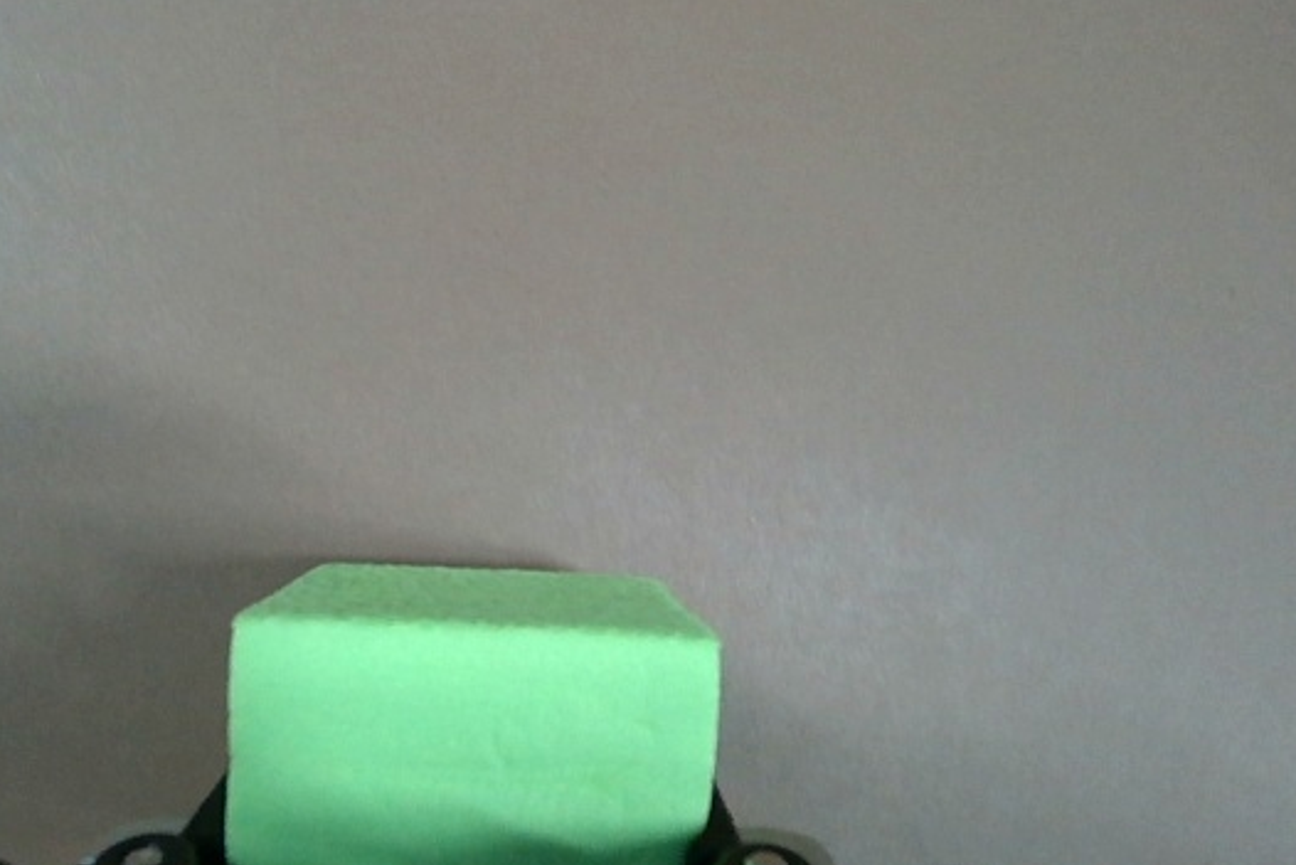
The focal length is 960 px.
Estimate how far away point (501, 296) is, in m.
0.194
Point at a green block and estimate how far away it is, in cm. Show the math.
Position in the image: (471, 750)
Opposite edges: (230, 790), (708, 802)
Span in pixels = sqrt((708 - 230)**2 + (802 - 790)**2) = 478 px
Actual span ~ 5.9 cm
Depth = focal length * actual span / span in pixels = 960 * 5.9 / 478 = 11.8 cm
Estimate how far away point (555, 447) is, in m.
0.194
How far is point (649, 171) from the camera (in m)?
0.201
